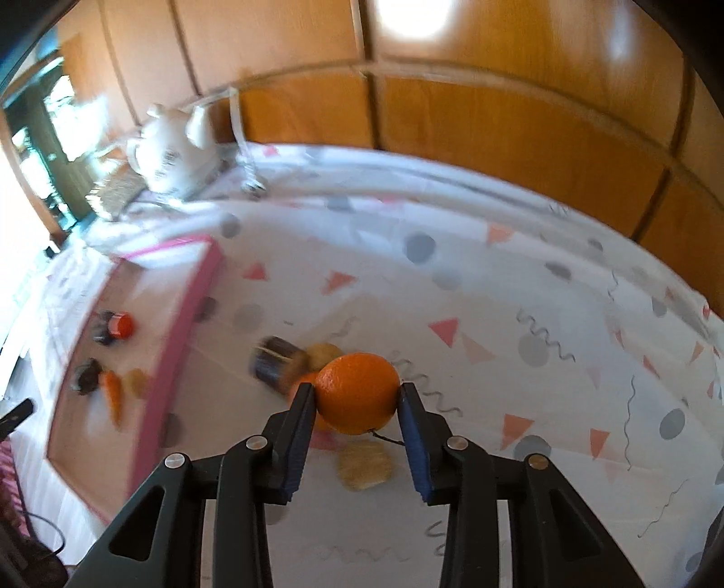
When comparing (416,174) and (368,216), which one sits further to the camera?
(416,174)

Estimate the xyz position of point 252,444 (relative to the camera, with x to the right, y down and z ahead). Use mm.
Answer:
(-31, 39, 74)

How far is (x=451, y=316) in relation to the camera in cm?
22.1

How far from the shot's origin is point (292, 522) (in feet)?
0.469

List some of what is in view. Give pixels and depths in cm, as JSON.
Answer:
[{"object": "tray", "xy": [180, 343], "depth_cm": 21.1}, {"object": "cloth", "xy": [519, 289], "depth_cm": 22.1}]

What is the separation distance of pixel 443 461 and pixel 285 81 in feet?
1.550

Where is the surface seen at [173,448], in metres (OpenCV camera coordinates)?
(-0.147, 0.107, 0.171)

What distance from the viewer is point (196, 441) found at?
0.576 feet

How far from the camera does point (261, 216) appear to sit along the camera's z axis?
290mm

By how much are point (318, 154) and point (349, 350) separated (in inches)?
12.09

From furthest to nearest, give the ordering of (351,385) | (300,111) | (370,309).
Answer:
1. (300,111)
2. (370,309)
3. (351,385)

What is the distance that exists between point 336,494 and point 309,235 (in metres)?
0.241

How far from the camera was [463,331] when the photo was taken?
21.3 centimetres

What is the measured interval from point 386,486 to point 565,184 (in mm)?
369

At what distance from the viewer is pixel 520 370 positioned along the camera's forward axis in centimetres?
18.8

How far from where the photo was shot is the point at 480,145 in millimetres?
269

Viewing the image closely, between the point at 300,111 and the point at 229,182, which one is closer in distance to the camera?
the point at 300,111

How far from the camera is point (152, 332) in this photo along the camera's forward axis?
23.4 centimetres
